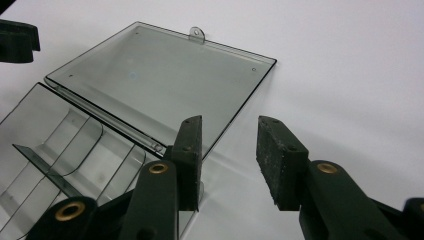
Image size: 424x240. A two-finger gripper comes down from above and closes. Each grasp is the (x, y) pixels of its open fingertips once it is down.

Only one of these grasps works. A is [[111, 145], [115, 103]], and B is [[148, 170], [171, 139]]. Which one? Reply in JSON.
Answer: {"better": "A", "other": "off_balance"}

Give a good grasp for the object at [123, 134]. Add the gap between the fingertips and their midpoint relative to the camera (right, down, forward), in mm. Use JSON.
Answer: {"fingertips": [[100, 137], [122, 107]], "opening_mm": 33, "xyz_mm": [-91, 2, 199]}

